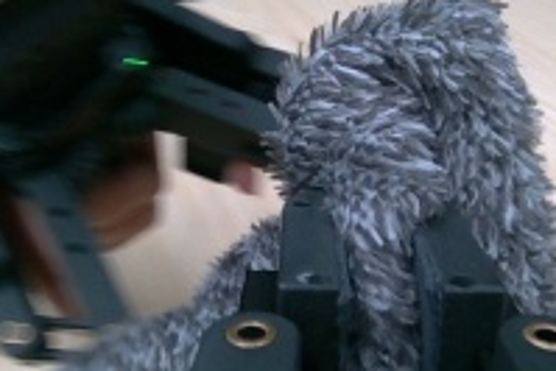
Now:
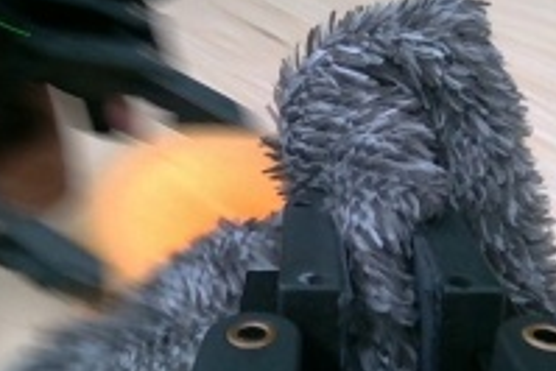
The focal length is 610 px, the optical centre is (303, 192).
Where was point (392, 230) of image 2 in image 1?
moved
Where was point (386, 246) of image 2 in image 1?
moved
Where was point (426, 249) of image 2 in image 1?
on the gripper
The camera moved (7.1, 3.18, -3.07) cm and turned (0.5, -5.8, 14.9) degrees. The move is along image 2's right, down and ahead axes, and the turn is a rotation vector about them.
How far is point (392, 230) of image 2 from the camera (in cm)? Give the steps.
Match in image 1: it moved, so can't triangulate
Estimated depth ≈ 8.7 cm
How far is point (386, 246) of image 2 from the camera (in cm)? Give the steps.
Match in image 1: it moved, so can't triangulate
Estimated depth ≈ 8.7 cm
